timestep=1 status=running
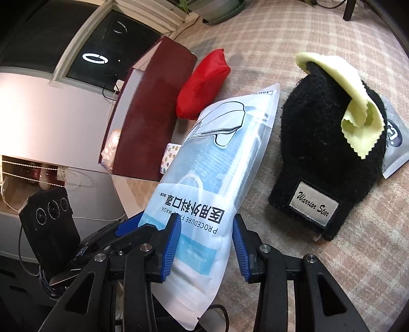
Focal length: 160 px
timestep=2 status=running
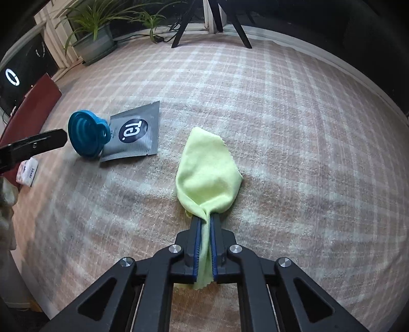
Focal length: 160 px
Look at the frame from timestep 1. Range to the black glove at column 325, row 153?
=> approximately 9.5 cm
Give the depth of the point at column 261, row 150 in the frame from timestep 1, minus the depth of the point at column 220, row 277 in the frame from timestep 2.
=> 6.8 cm
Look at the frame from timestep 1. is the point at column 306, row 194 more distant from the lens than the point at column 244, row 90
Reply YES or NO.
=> NO
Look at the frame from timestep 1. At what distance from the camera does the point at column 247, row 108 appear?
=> approximately 14.5 cm
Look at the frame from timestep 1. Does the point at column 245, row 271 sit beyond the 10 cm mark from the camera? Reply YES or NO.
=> NO
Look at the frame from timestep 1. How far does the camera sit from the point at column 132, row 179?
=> approximately 41.3 cm
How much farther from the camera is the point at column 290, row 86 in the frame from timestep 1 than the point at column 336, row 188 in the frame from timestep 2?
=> 2.9 cm
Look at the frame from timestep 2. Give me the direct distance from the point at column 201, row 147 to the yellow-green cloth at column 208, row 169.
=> approximately 2.3 cm
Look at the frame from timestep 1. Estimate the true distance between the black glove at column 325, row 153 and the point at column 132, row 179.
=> approximately 43.7 cm
